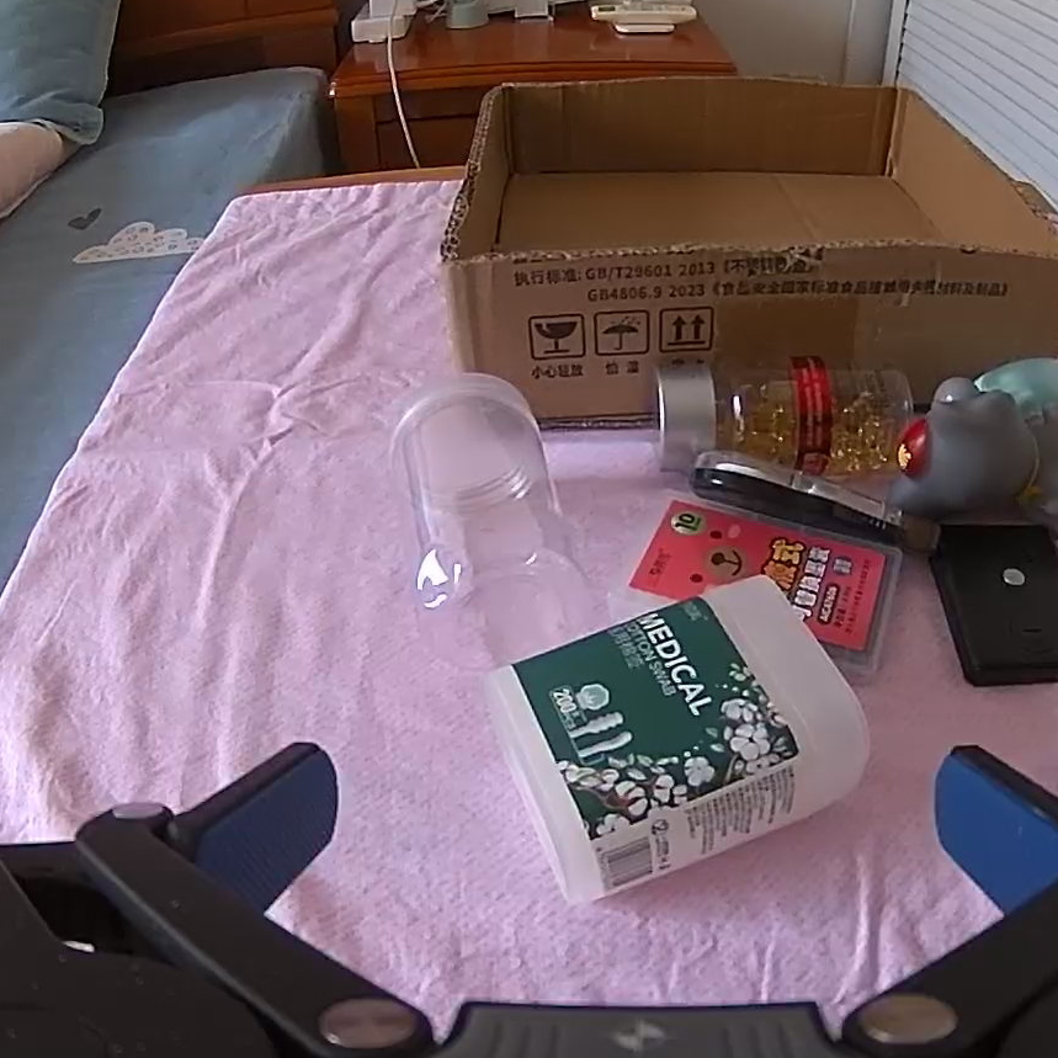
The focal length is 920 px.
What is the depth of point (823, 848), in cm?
23.5
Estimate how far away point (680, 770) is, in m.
0.207
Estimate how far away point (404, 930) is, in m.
0.215
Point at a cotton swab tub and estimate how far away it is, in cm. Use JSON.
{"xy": [680, 732], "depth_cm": 21.4}
